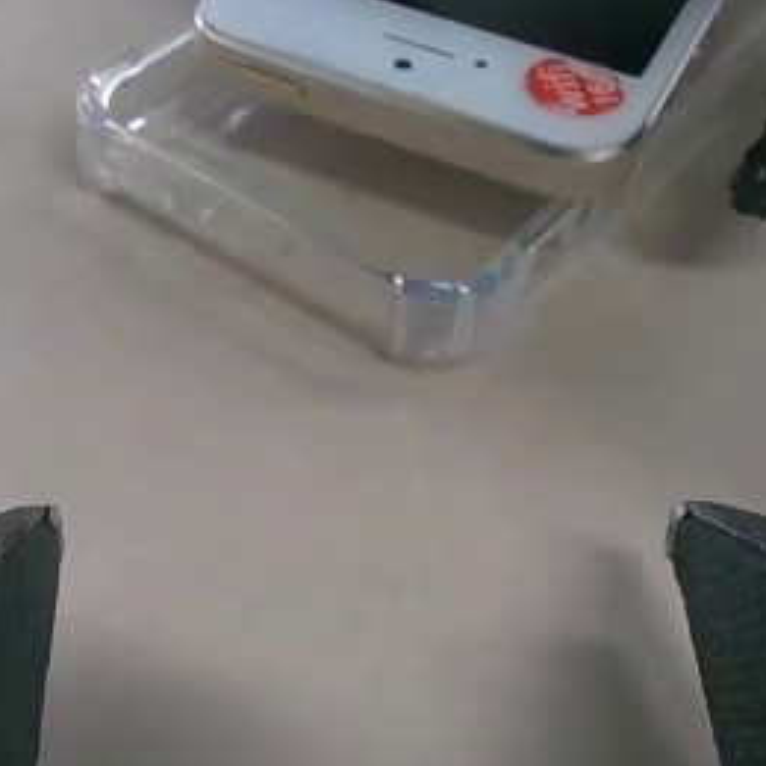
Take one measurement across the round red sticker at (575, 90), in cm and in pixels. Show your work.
Actual size ≈ 1.1 cm
Opposite edges: (527, 75), (623, 105)
Size in pixels = √((623 - 527)² + (105 - 75)²) = 101 px
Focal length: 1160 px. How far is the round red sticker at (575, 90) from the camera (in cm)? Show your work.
Distance from the camera = focal length × actual size / size in pixels = 1160 × 1.1 / 101 = 12.6 cm
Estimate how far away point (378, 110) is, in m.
0.132
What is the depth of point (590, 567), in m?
0.109
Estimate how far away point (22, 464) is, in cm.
11.8
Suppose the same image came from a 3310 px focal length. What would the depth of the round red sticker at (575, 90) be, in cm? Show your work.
Distance from the camera = focal length × actual size / size in pixels = 3310 × 1.1 / 101 = 36.0 cm
